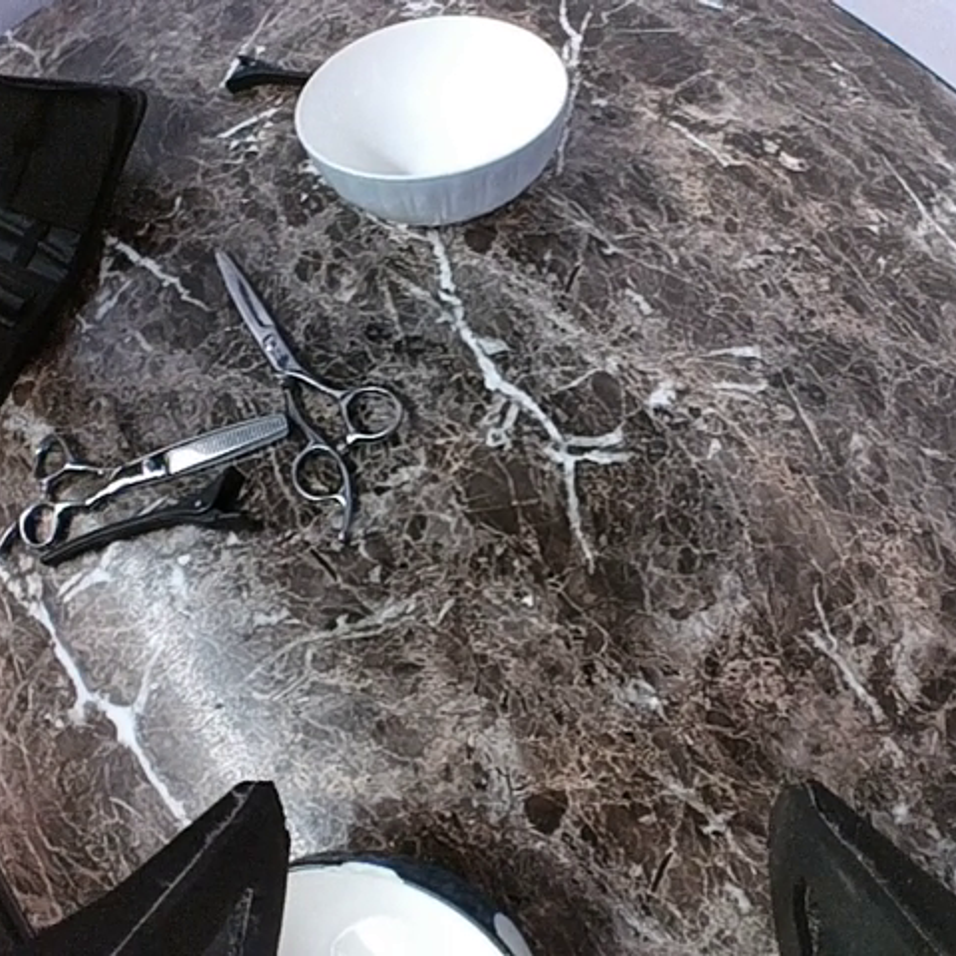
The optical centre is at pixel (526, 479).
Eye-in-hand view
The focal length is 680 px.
**Question:** Determine where the silver scissors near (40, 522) lies with respect to the gripper's fingertips, reporting x, y, z in centimeters with camera axes x right, y down, z forward.
**Answer:** -23.5, -3.1, 17.9

